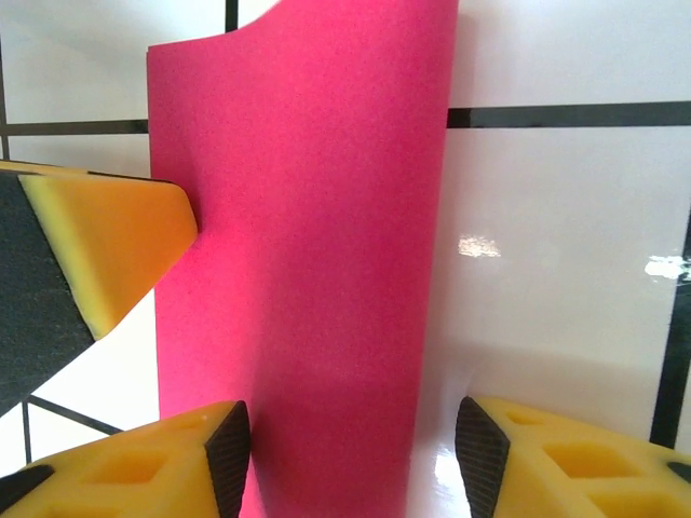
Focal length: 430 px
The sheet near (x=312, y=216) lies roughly 4.6cm from the fingertips.
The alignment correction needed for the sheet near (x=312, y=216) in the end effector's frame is 0.9cm to the left and 3.9cm up.
